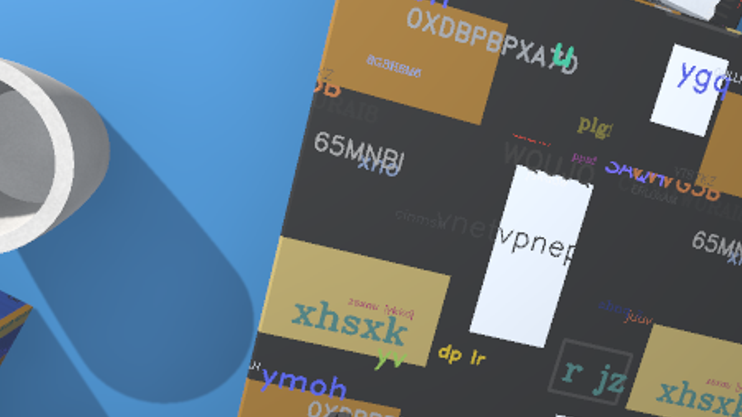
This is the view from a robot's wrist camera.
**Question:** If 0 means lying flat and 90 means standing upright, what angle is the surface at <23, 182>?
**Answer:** 0 degrees

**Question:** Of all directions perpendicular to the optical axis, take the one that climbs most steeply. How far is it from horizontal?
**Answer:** 9 degrees

